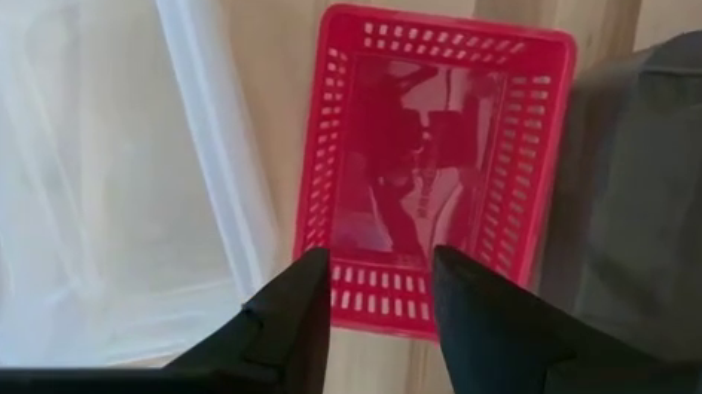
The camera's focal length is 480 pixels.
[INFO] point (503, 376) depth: 7.1 centimetres
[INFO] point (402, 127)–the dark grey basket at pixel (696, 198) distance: 17.5 centimetres
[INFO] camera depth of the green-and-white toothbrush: Not in frame
